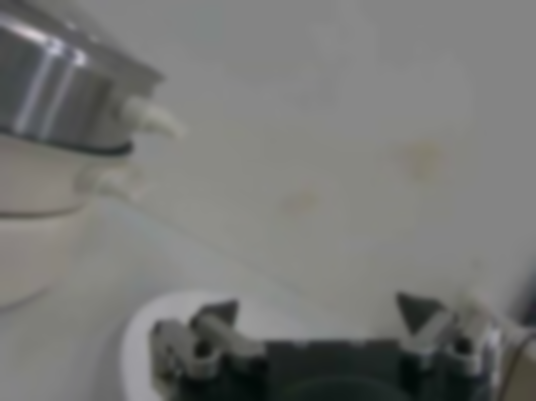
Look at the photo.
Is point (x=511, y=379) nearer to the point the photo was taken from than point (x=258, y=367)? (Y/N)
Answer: N
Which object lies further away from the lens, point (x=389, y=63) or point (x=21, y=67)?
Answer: Point (x=389, y=63)
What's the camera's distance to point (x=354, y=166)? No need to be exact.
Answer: Around 0.69m
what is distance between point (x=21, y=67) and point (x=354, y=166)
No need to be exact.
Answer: Around 0.54m
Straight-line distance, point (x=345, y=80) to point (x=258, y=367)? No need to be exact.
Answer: Around 0.60m
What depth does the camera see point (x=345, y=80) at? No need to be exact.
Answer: Around 0.66m
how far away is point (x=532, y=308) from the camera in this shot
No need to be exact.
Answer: Around 0.71m
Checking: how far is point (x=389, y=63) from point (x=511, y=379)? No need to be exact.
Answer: Around 0.54m
